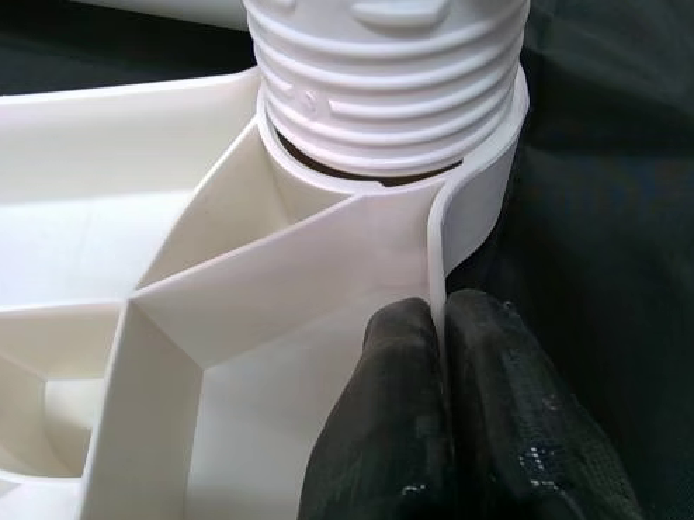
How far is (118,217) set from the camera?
0.606 feet

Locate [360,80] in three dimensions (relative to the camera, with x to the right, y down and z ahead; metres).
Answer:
(0.002, -0.031, 0.100)

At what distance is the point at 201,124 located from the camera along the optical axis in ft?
0.474

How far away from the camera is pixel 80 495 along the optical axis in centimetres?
10.4

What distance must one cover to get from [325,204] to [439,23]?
0.170 ft

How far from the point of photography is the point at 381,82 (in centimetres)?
10.2

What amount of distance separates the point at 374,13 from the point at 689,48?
0.130 meters

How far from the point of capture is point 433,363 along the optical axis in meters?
0.070

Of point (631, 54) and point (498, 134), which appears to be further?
point (631, 54)

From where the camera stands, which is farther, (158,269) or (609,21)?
(609,21)

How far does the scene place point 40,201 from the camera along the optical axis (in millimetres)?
194

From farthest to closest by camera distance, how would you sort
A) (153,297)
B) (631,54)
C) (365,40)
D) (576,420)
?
(631,54)
(153,297)
(365,40)
(576,420)

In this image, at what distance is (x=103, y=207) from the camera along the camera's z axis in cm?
18.8

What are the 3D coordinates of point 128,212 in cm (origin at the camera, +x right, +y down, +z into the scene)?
(-6.9, -1.5, 18.4)

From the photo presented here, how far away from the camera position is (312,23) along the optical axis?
0.318ft

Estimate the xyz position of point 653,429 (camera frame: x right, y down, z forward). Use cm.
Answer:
(6.3, 3.5, 11.1)

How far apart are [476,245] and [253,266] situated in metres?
0.061

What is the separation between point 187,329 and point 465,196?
0.072 meters

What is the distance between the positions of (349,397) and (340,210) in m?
0.058

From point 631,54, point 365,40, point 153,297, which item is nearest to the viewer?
point 365,40

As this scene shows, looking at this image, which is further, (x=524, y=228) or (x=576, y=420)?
(x=524, y=228)

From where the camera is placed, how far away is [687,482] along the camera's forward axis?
0.104 meters
